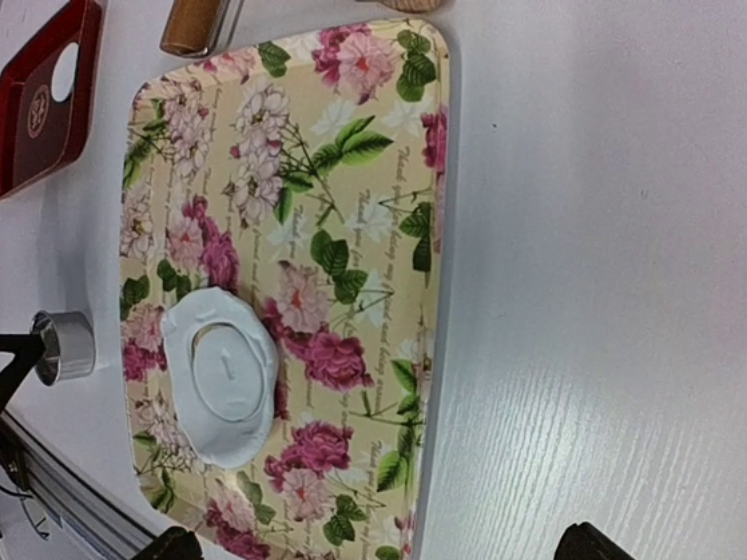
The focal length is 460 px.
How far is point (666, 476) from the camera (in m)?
0.161
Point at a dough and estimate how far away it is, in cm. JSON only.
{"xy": [189, 318], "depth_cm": 25.3}
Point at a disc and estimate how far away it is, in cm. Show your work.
Position in the image: (234, 381)
Edge pixels: (224, 324), (232, 422)
Span in pixels = √((232 − 224)² + (422 − 324)²) = 98 px
Actual span ≈ 5.4 cm
Depth = focal length × actual span / span in pixels = 460 × 5.4 / 98 = 25.3 cm
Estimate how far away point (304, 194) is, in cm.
21.2
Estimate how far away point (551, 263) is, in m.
0.173
